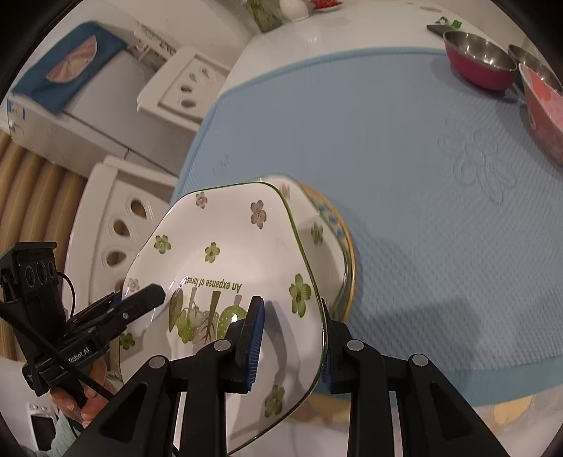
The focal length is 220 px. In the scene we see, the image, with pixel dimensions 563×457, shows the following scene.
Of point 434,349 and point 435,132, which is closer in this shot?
point 434,349

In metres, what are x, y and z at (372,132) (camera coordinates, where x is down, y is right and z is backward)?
(-0.138, 0.104, -0.213)

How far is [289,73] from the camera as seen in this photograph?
1.023 ft

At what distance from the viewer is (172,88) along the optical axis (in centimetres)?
42.2

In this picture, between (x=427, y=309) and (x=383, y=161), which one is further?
(x=383, y=161)

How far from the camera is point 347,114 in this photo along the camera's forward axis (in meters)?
0.234

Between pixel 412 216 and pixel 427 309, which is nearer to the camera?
pixel 427 309

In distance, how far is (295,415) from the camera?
17.8 cm

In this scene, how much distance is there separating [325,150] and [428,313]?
0.676 ft

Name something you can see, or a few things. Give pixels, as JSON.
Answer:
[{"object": "stacked plates", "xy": [334, 232]}]

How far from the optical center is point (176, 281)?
0.599 ft

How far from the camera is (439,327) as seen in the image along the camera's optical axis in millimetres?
140

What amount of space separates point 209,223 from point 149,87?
53.2cm

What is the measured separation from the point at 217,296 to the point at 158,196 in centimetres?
41.0

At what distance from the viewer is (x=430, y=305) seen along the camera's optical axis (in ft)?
0.490

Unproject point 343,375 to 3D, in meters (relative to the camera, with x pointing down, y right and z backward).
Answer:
(0.046, 0.022, -0.067)

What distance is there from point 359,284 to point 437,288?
0.073m

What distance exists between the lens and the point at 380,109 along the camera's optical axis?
8.42 inches
